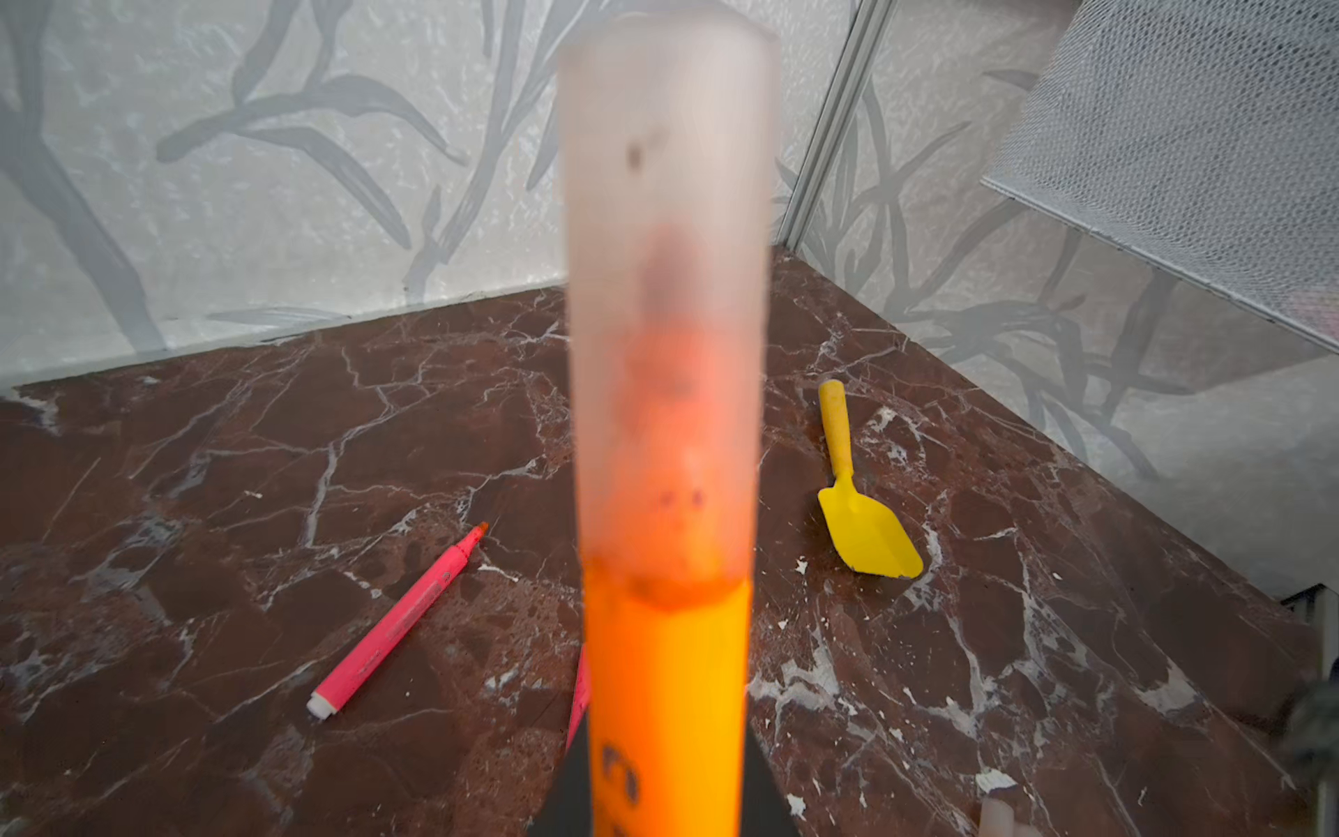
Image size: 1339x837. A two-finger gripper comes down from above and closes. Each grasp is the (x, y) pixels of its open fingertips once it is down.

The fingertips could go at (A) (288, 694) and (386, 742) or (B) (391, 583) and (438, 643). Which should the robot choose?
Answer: B

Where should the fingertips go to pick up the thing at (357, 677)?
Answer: [[393, 594], [439, 625]]

